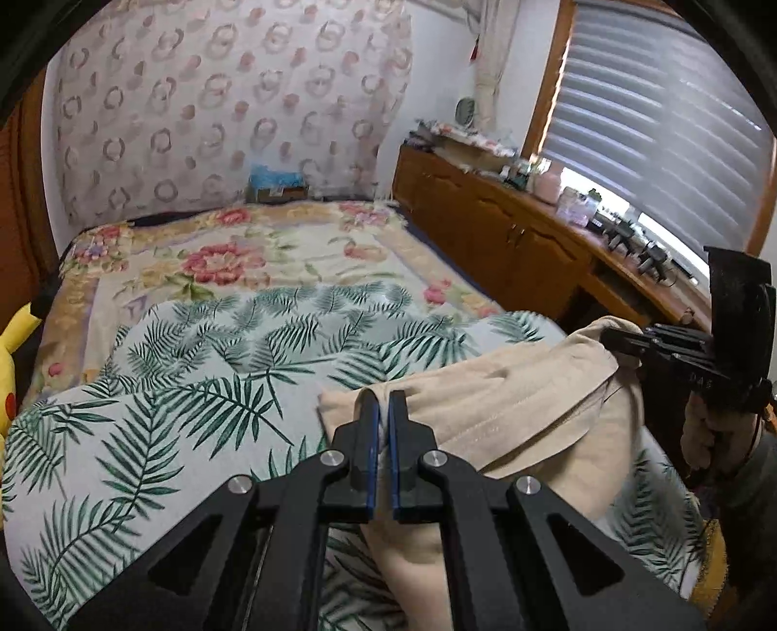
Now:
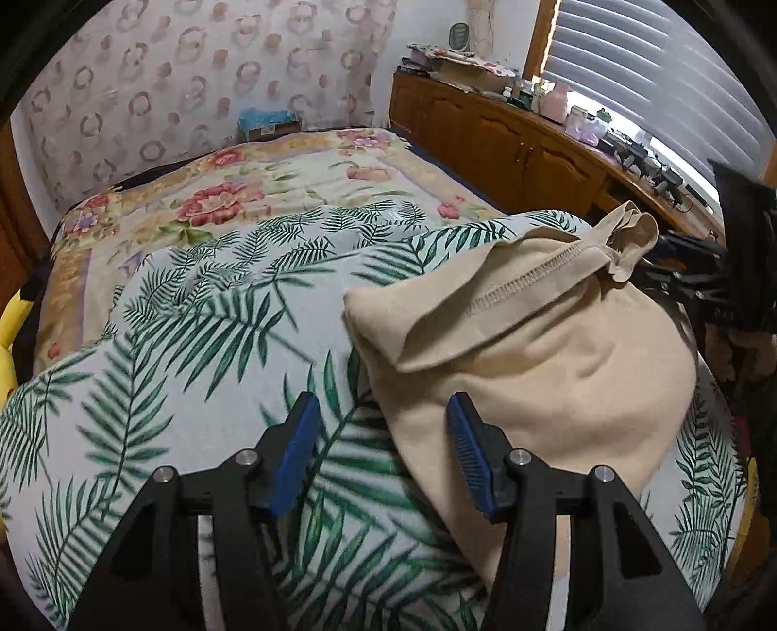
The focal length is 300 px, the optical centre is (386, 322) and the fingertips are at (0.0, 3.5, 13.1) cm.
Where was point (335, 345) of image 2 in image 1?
[309, 432]
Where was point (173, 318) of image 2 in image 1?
[186, 389]
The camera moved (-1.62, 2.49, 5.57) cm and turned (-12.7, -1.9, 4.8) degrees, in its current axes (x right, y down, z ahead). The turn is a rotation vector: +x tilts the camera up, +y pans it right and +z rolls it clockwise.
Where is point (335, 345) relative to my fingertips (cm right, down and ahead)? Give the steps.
In image 1: (309, 432)
Lens distortion: too large to triangulate
Depth: about 15.9 cm
Right of the camera = (x - centre x) * depth / focal length = (335 - 386) * 15.9 / 300 = -2.7 cm
Down from the camera = (y - centre y) * depth / focal length = (345 - 322) * 15.9 / 300 = 1.2 cm
From the fingertips = (right, down, depth) - fingertips = (-2.7, 1.2, 15.9) - (0.0, 3.5, 13.1) = (-2.7, -2.3, 2.8) cm
If I closed now, would that point be between the fingertips? no
